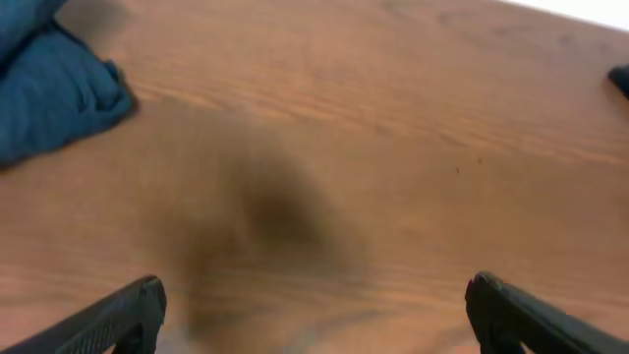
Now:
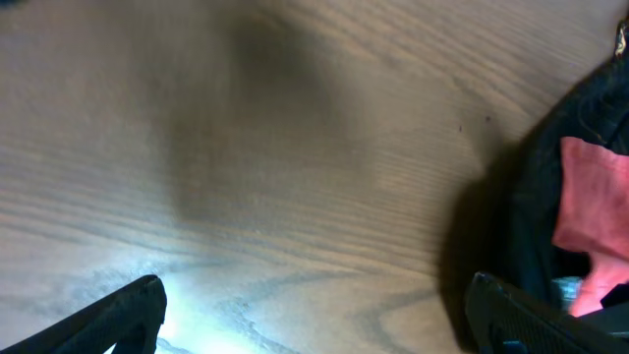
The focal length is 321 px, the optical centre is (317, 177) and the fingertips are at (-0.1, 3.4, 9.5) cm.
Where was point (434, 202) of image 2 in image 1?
[456, 234]
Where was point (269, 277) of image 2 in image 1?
[316, 321]
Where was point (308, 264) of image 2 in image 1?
[350, 304]
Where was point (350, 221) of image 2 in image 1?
[381, 260]
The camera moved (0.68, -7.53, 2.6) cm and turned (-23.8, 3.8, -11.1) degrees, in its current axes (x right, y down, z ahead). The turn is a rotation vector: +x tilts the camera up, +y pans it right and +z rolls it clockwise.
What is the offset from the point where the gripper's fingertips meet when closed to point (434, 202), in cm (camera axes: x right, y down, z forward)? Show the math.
In image 1: (456, 234)
Lens distortion: small
Without the rotation = (456, 234) rotated by (23.8, -3.8, 11.1) degrees = (431, 123)
Shift in y = 123 - 202 = -79 px
Pixels from centre = 123 - 177 = -54 px
Depth = (focal length × move down - pixels from centre × move ahead) / shift = (321 × (-7.53) - (-54) × 2.6) / (-79) = (-2417.13 - (-140.4)) / (-79) = -2276.73 / (-79) = 28.8 cm
Right of the camera ≈ 10.7 cm
Down from the camera ≈ 2.2 cm
From the fingertips = (right, down, depth) - fingertips = (10.7, 2.2, 28.8) - (-0.1, 3.4, 9.5) = (10.8, -1.2, 19.3) cm
Between the fingers? no
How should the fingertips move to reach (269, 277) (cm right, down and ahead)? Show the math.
In image 1: (316, 321)
Lens distortion: small
Without the rotation = (316, 321) rotated by (23.8, -3.8, 11.1) degrees = (282, 175)
Shift in y = 175 - 277 = -102 px
Pixels from centre = 175 - 177 = -2 px
Depth = (focal length × move down - pixels from centre × move ahead) / shift = (321 × (-7.53) - (-2) × 2.6) / (-102) = (-2417.13 - (-5.2)) / (-102) = -2411.93 / (-102) = 23.6 cm
Right of the camera = (x - centre x) × depth / focal length = (269 - 317) × 23.6 / 321 = -3.5 cm
Down from the camera = (y - centre y) × depth / focal length = (277 - 177) × 23.6 / 321 = 7.4 cm
From the fingertips = (right, down, depth) - fingertips = (-3.5, 7.4, 23.6) - (-0.1, 3.4, 9.5) = (-3.4, 4.0, 14.1) cm
Between the fingers? no
